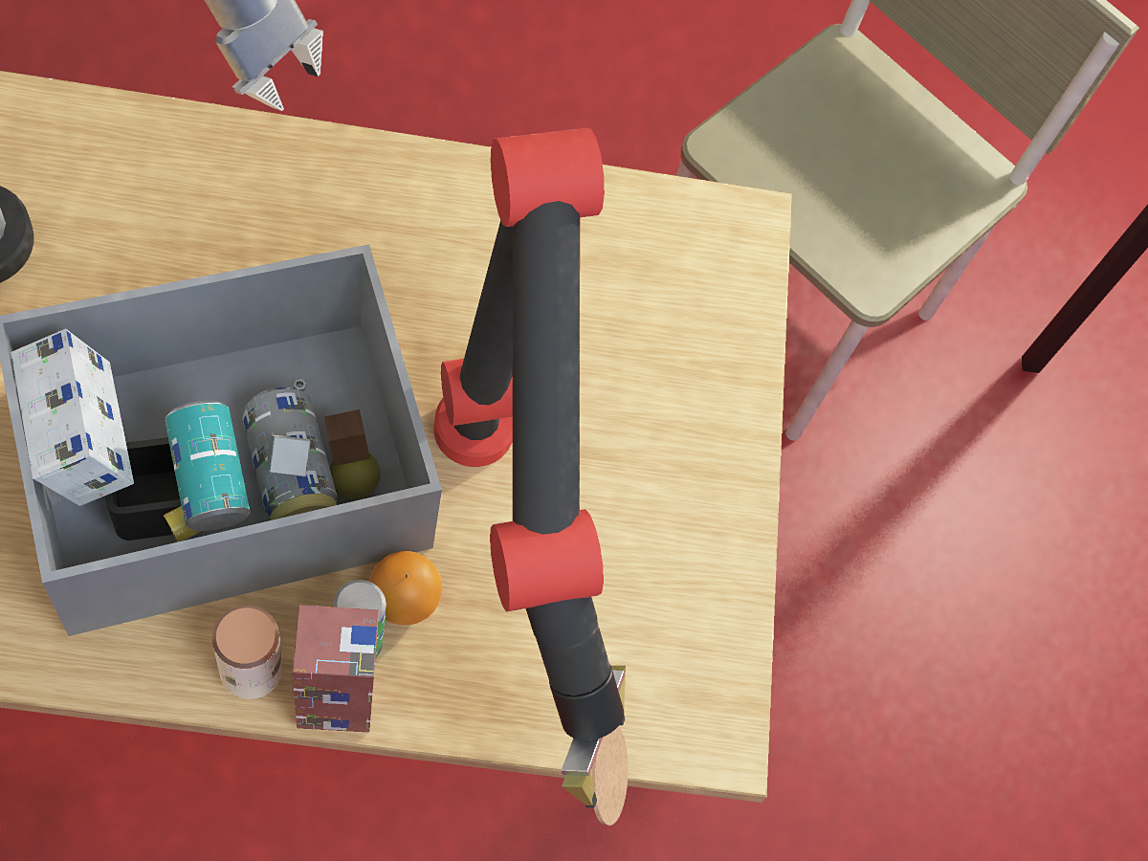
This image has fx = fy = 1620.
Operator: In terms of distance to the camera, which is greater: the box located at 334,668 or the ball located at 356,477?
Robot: ball
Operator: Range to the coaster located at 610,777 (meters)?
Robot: 1.43
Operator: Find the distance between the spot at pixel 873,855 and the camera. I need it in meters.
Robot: 2.61
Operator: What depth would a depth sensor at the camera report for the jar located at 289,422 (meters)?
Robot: 1.77
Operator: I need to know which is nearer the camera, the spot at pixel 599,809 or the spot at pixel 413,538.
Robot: spot at pixel 599,809
